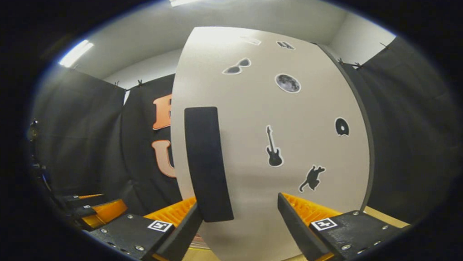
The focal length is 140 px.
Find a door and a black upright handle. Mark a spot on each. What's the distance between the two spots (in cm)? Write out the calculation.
Door: at (267, 155), depth ≈ 18.0 cm
Black upright handle: at (206, 163), depth ≈ 13.1 cm
Offset in the image plane ≈ 6.6 cm
Depth offset = 18.0 - 13.1 = 4.9 cm
Total distance = √(offset in the image plane² + depth offset²) = √(6.6² + 4.9²) = 8.2 cm
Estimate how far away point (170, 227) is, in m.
0.07
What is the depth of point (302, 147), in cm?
19.2
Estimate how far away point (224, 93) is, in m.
0.19
